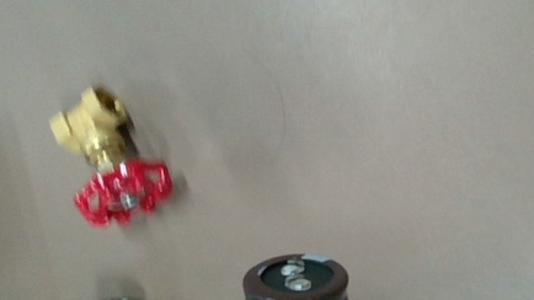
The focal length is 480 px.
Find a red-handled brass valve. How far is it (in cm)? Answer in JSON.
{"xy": [124, 187], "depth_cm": 24.3}
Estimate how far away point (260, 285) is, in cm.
13.7
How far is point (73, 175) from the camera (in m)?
0.291
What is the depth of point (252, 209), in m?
0.278
